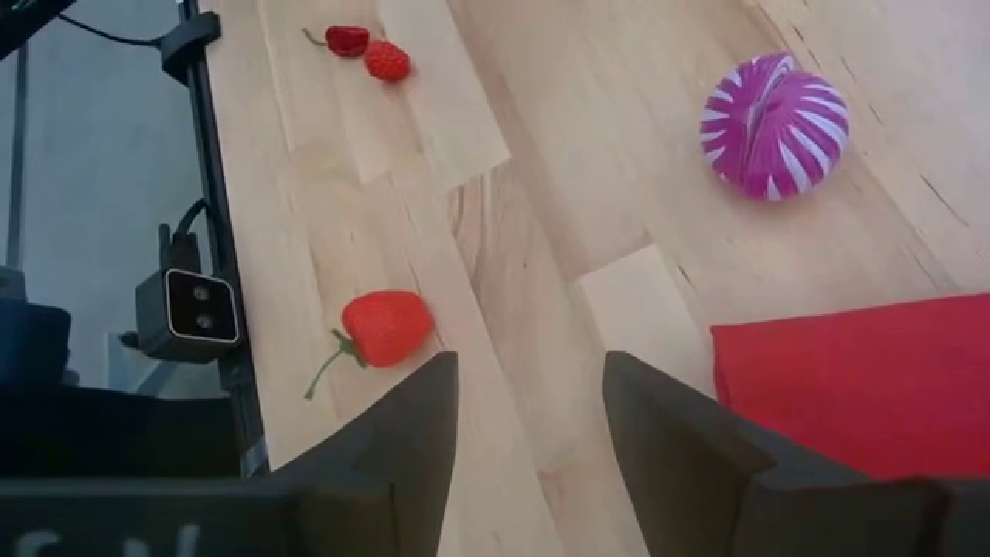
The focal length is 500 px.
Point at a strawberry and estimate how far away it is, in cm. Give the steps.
Pixel: (384, 328)
Endpoints: (348, 305), (371, 364)
Size in the image = √((371 − 348)² + (364 − 305)²) = 63 px
Actual size ≈ 3.2 cm
Depth = focal length × actual size ÷ size in the image = 500 × 3.2 ÷ 63 = 25.4 cm
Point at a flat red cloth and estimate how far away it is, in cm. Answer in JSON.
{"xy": [867, 379], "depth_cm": 17.6}
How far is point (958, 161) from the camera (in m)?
0.20
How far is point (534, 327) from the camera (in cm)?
24.9
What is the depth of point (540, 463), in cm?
23.1
